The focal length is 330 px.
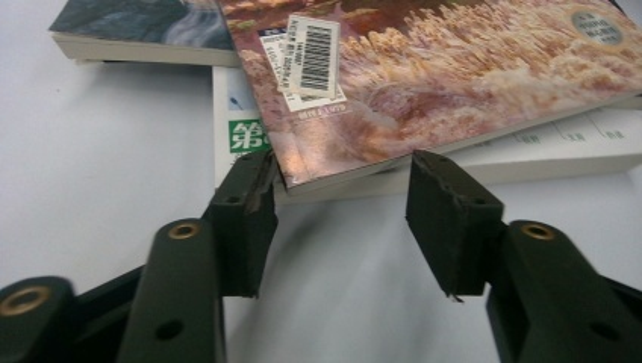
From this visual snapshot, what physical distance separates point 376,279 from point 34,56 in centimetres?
16.9

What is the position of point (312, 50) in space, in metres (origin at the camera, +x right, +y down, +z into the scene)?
(-0.003, -0.048, 0.119)

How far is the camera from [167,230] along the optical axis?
0.228ft

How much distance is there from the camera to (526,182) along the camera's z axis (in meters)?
0.140

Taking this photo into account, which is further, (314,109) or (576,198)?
(576,198)

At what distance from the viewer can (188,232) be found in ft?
0.233

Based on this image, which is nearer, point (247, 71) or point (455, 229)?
point (455, 229)

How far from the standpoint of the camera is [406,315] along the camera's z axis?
108mm

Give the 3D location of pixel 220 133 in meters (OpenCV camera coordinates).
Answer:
(-0.034, -0.016, 0.113)

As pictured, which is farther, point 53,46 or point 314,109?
point 53,46

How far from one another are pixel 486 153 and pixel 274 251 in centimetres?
8.6

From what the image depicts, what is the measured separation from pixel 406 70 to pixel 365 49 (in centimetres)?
1.7

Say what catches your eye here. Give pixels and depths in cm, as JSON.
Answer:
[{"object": "white barcode sticker", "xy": [312, 62], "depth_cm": 11.7}]

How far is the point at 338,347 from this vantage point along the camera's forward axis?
3.98 inches

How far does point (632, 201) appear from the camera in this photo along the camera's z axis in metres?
0.143

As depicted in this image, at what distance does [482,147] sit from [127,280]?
0.121 meters

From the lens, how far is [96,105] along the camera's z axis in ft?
0.432

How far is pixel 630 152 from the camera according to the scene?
13.3 centimetres
